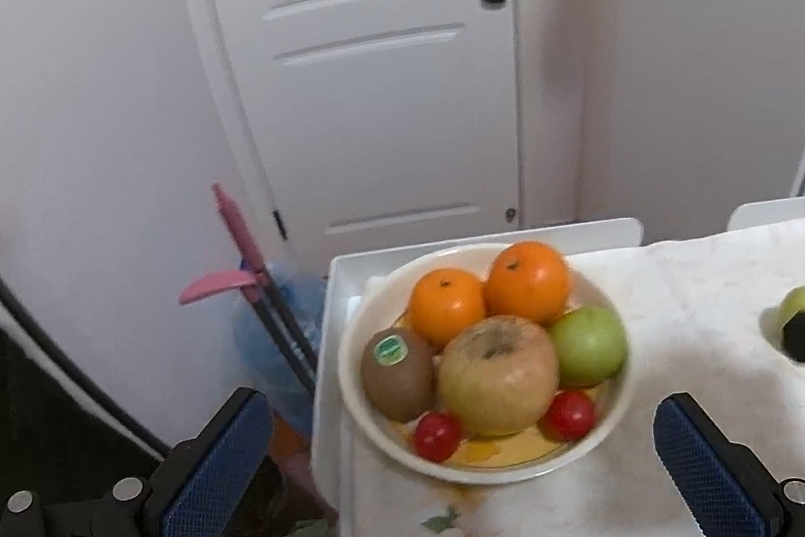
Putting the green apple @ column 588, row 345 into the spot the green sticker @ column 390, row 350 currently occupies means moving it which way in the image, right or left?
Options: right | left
left
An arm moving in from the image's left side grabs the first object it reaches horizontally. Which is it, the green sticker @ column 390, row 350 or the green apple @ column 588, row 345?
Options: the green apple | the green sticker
the green sticker
